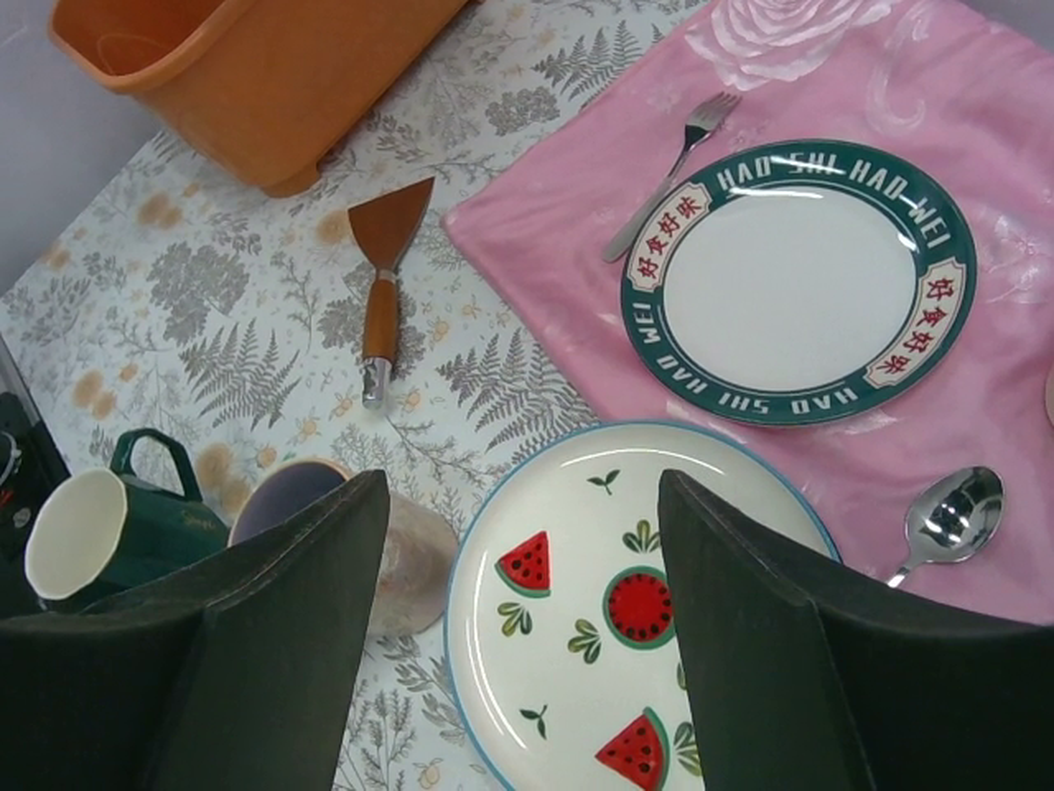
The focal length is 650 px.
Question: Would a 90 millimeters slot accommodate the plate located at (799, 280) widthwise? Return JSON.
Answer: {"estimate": false}

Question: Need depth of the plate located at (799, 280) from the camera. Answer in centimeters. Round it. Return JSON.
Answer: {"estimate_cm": 40}

